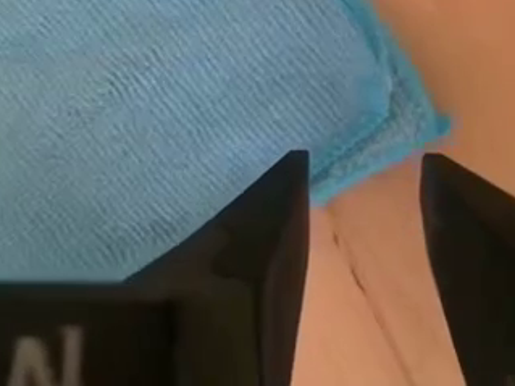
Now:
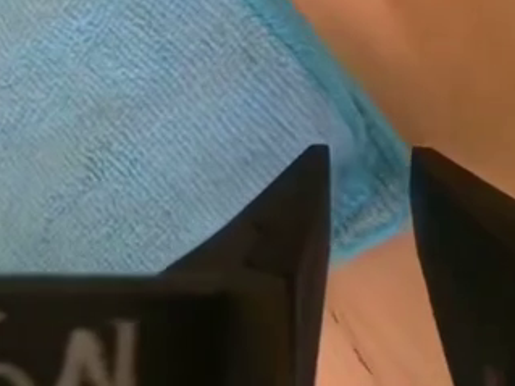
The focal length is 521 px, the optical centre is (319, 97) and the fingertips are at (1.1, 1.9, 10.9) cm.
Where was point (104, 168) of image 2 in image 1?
[127, 85]
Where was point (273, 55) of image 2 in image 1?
out of view
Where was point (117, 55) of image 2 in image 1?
out of view
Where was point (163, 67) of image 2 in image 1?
out of view
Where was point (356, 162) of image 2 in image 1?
[376, 85]
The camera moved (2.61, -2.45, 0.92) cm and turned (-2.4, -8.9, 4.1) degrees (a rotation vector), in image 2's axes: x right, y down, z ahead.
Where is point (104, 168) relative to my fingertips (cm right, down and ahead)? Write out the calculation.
In image 1: (127, 85)
Lens distortion: small
Corrected for the turn = (127, 85) rotated by (2.4, 8.9, -4.1) degrees = (213, 74)
Disparity in x = 213 - 104 = 109 px
Pixels from centre = 213 - 319 = -106 px
Depth = (focal length * move right - pixels from centre * move ahead) / disparity = (521 * 2.61 - (-106) * 0.92) / 109 = (1359.81 - (-97.52)) / 109 = 1457.33 / 109 = 13.4 cm
Right of the camera = (x - centre x) * depth / focal length = (104 - 319) * 13.4 / 521 = -5.5 cm
Down from the camera = (y - centre y) * depth / focal length = (168 - 97) * 13.4 / 521 = 1.8 cm
Offset = (right, down, depth) - fingertips = (-5.5, 1.8, 13.4) - (1.1, 1.9, 10.9) = (-6.6, -0.1, 2.5) cm
Between the fingers? no
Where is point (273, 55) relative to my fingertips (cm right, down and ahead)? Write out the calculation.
In image 1: out of view, so can't triangulate
Depth by eye ~ 11.8 cm
Right of the camera = (x - centre x) * depth / focal length = (273 - 319) * 11.8 / 521 = -1.0 cm
Down from the camera = (y - centre y) * depth / focal length = (55 - 97) * 11.8 / 521 = -1.0 cm
Offset = (right, down, depth) - fingertips = (-1.0, -1.0, 11.8) - (1.1, 1.9, 10.9) = (-2.1, -2.9, 0.9) cm
Between the fingers? no
